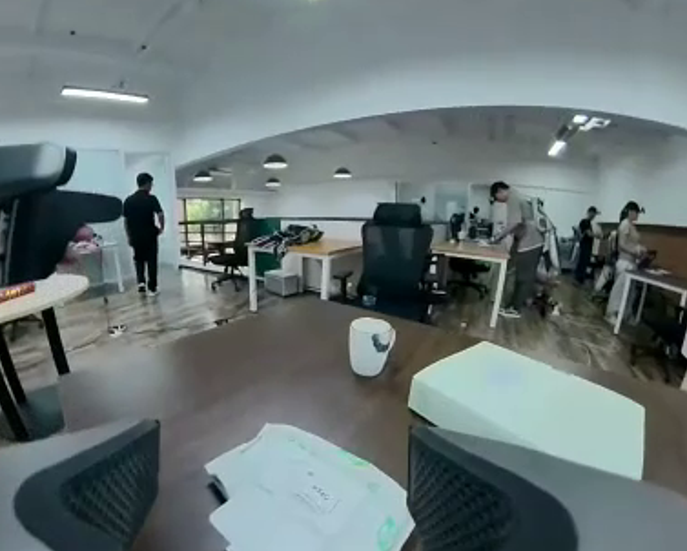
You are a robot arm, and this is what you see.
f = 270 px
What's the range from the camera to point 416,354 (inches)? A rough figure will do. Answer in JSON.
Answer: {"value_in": 24}
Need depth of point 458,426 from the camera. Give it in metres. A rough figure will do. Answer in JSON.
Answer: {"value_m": 0.35}
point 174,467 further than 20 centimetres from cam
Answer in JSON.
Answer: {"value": true}
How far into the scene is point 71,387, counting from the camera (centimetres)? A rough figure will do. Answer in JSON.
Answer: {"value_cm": 33}
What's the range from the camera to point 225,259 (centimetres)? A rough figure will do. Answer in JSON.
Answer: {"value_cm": 392}
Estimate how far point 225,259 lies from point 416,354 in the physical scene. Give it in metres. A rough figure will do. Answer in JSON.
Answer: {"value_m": 3.86}
